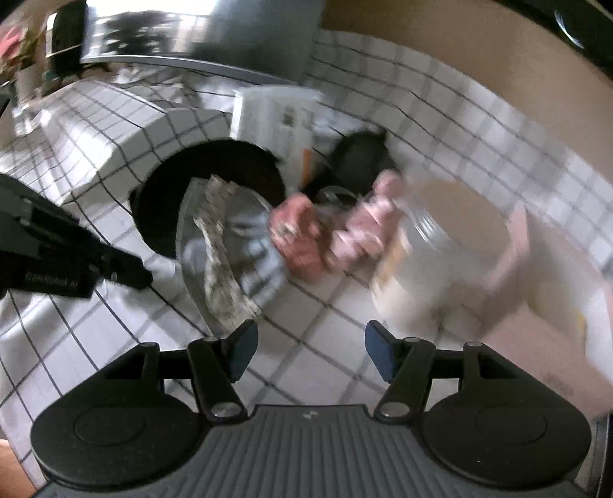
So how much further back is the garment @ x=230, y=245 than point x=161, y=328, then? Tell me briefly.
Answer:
31 millimeters.
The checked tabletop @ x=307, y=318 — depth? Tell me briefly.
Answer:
It's about 207 millimeters away.
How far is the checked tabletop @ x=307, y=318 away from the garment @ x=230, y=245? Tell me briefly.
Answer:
About 77 millimeters, straight-line.
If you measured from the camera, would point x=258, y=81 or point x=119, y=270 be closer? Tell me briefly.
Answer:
Point x=119, y=270 is in front.
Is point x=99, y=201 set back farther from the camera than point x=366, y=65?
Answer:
No.
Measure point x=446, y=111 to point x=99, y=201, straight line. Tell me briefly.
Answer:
They're about 438 millimeters apart.
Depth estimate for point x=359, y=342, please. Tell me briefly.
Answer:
It's 202 millimeters away.
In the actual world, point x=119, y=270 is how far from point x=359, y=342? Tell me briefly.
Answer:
About 171 millimeters, straight-line.
